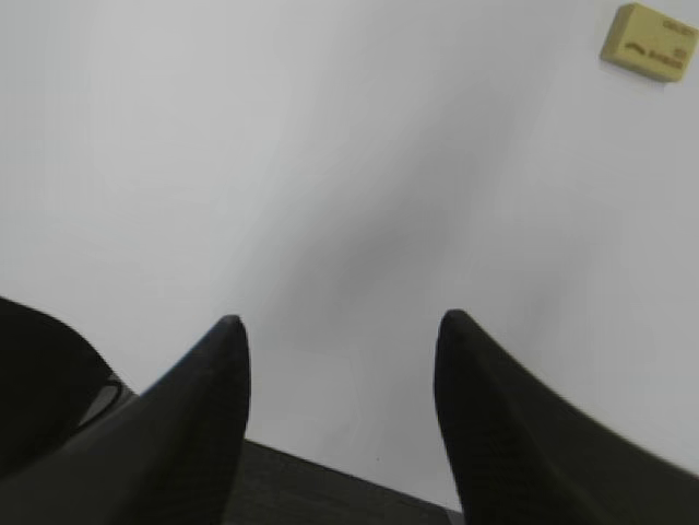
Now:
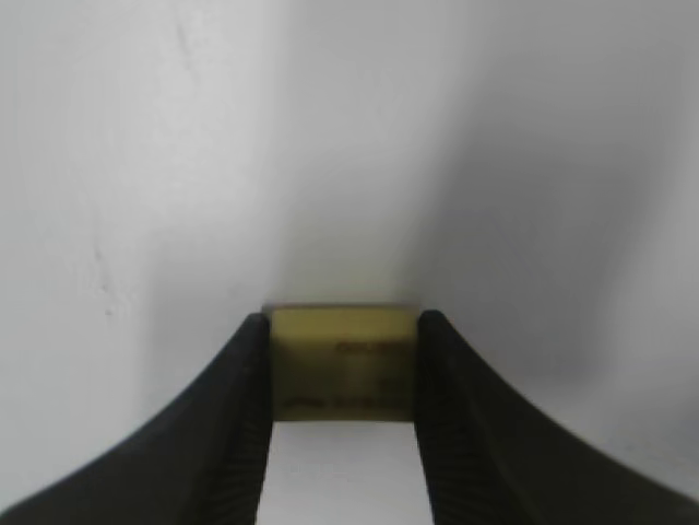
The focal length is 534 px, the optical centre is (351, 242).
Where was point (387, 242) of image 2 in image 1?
out of view
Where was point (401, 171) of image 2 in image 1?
out of view
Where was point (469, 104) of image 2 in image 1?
out of view
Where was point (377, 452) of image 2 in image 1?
[614, 122]
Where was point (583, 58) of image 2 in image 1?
out of view
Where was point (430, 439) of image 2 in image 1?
on the gripper
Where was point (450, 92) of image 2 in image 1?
out of view
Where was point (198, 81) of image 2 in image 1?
out of view
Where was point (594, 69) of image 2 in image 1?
out of view
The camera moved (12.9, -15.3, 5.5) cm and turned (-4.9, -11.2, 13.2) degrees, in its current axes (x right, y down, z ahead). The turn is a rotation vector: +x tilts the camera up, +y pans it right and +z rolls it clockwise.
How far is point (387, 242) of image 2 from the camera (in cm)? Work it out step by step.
Match in image 1: out of view, so can't triangulate
Estimated depth ≈ 12.0 cm
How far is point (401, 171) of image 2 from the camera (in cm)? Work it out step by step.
Match in image 1: out of view, so can't triangulate
Estimated depth ≈ 11.4 cm
